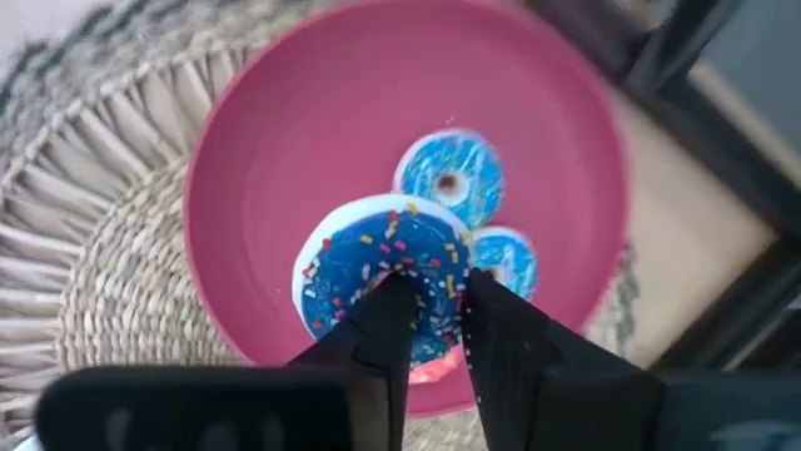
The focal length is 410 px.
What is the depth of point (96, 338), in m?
0.203
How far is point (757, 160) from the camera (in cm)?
20.7
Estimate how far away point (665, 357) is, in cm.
25.3
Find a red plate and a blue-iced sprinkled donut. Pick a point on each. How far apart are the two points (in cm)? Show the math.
Red plate: at (396, 69), depth ≈ 16.7 cm
Blue-iced sprinkled donut: at (448, 173), depth ≈ 17.6 cm
Gap across the image ≈ 4.8 cm
Depth gap = 17.6 - 16.7 = 0.9 cm
Straight-line distance = sqrt(gap across the image^2 + depth gap^2) = sqrt(4.8^2 + 0.9^2) = 4.9 cm
